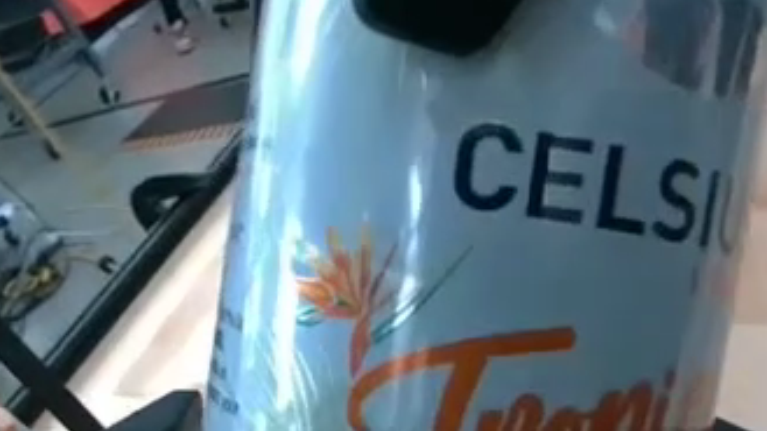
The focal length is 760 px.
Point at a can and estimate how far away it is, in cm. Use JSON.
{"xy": [495, 311], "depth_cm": 6.4}
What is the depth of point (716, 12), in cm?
6.3
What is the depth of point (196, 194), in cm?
63.8
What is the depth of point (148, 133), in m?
3.73
